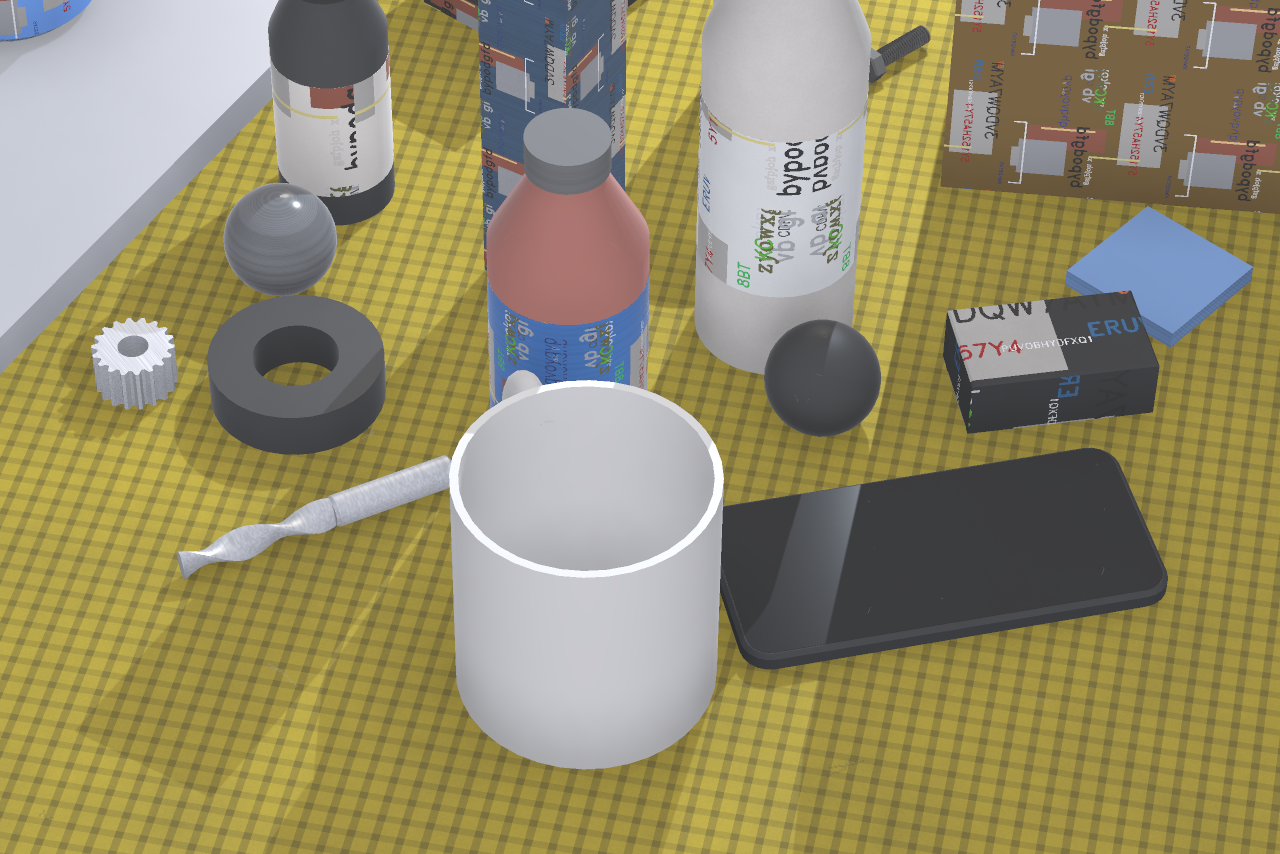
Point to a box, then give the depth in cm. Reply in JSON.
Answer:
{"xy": [1050, 361], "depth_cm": 143.6}

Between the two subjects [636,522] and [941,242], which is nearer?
[636,522]

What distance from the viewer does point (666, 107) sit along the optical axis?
1574 mm

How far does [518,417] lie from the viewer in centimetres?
132.5

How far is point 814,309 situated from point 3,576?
1.019 ft

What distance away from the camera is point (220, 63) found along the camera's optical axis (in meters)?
1.564

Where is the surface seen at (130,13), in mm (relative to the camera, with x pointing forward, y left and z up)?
(1586, 206, 167)

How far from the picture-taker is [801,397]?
4.647 feet

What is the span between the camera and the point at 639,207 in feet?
5.024

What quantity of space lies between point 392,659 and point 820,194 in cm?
22.7

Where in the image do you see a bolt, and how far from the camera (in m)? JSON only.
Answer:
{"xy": [896, 51], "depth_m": 1.587}

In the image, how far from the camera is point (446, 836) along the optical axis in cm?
131.0

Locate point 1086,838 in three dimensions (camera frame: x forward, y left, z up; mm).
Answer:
(1312, -149, -138)

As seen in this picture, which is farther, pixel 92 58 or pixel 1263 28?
pixel 92 58

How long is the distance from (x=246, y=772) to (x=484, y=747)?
0.266ft

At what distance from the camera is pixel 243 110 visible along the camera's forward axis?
1.557m

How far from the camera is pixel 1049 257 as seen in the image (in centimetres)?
151.3

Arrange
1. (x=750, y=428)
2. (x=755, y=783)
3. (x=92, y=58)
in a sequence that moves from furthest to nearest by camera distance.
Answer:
(x=92, y=58), (x=750, y=428), (x=755, y=783)

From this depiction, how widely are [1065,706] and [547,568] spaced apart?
0.203 metres
